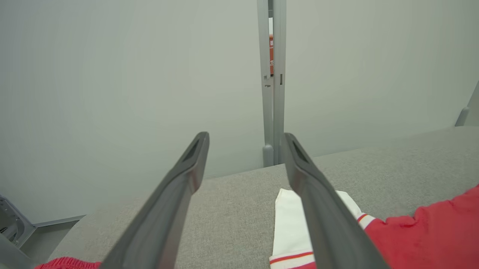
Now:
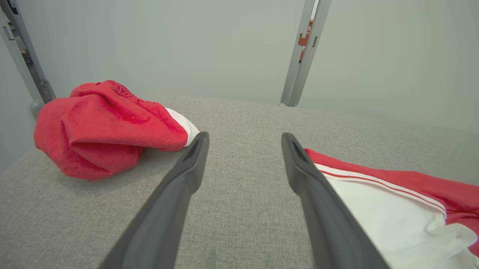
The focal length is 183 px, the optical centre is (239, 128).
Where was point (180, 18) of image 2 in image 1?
[134, 95]
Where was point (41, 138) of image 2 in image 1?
out of view
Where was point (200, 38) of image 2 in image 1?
[161, 108]
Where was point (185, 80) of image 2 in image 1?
[158, 152]
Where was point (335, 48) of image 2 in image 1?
[303, 79]
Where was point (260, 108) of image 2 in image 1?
[249, 193]
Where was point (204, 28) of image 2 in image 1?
[163, 97]
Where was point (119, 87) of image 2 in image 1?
out of view
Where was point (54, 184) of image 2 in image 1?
out of view
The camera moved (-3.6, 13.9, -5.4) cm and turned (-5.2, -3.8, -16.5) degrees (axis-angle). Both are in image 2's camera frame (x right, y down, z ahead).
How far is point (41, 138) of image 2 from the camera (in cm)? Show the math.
Same point in image 1: out of view, so can't triangulate
Depth ~ 17.0 cm
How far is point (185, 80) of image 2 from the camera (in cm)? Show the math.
Same point in image 1: (158, 152)
Lens distortion: small
Without the rotation = (158, 152) rotated by (5.2, 3.8, 16.5) degrees = (171, 114)
Parallax in y = 114 - 80 = 34 px
Pixels from centre = 114 - 128 = -14 px
Depth = (focal length * move down - pixels from centre * move ahead) / parallax = (183 * 13.9 - (-14) * (-5.4)) / 34 = (2543.7 - 75.6) / 34 = 2468.1 / 34 = 72.6 cm
